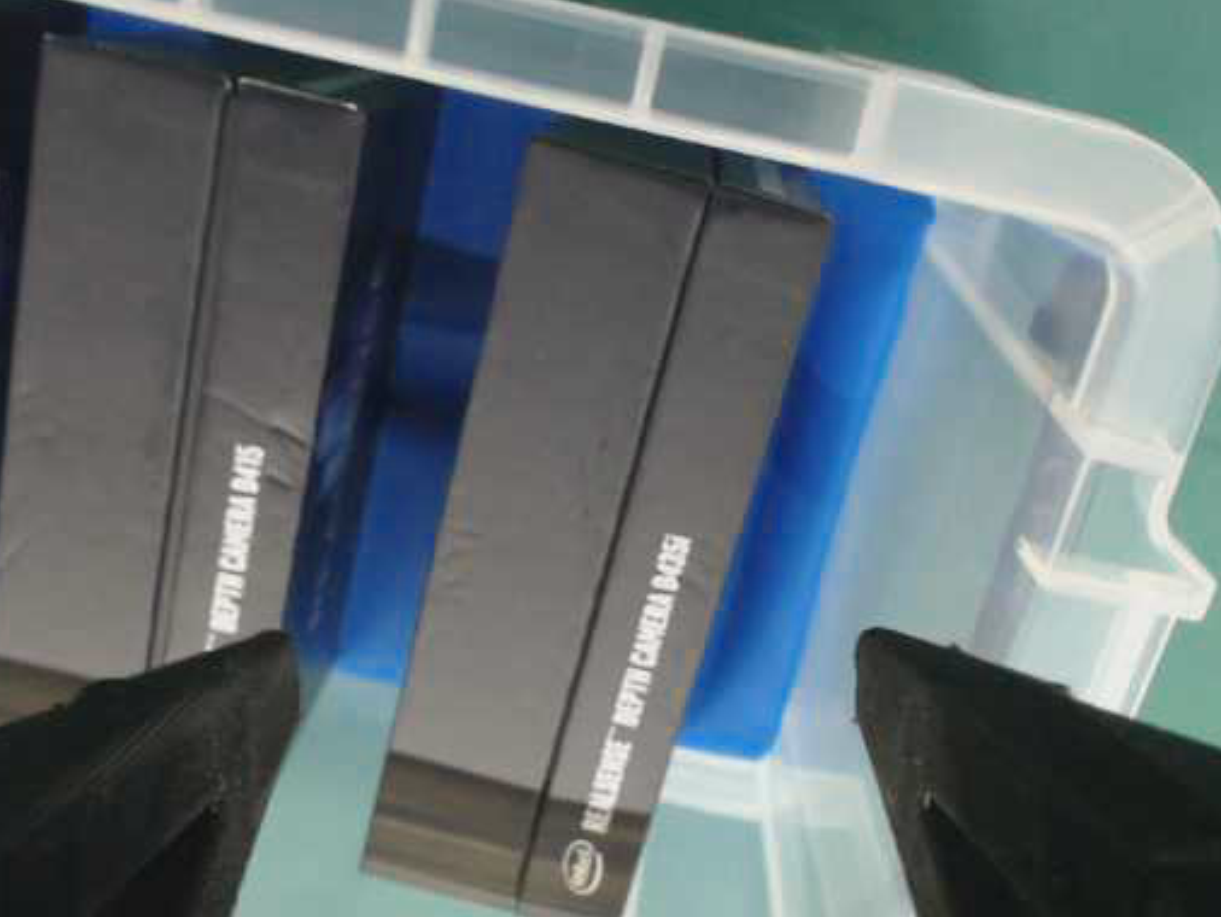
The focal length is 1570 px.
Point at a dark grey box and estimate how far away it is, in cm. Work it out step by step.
Position in the image: (763, 247)
Edge pixels: (621, 531), (730, 563)
Span in the image = sqrt((730 - 621)**2 + (563 - 531)**2) = 114 px
True span ~ 2.0 cm
Distance = focal length * true span / span in the image = 1570 * 2.0 / 114 = 27.5 cm
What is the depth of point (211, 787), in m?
0.137
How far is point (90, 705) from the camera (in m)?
0.125
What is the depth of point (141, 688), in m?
0.130
